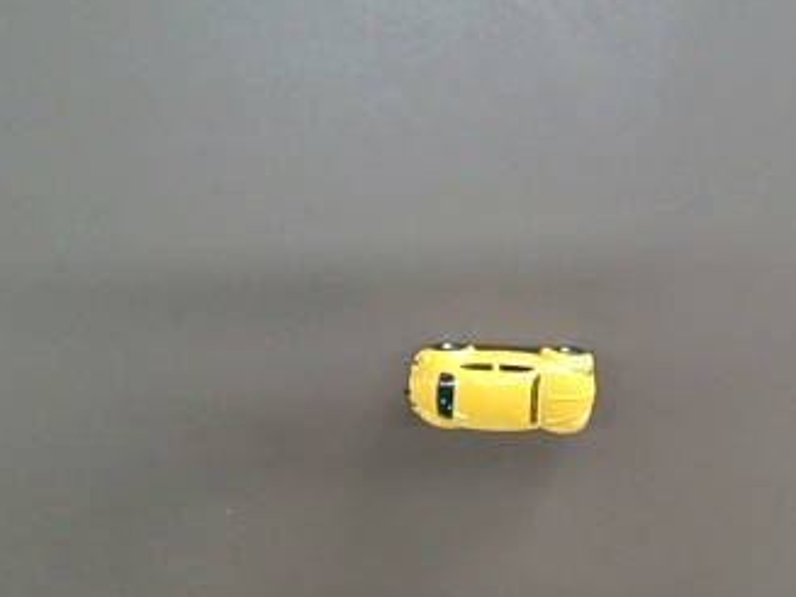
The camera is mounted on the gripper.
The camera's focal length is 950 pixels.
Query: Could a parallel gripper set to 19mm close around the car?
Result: no
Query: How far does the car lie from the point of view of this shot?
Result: It's about 518mm away.
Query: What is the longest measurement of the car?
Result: I'd say 105mm.
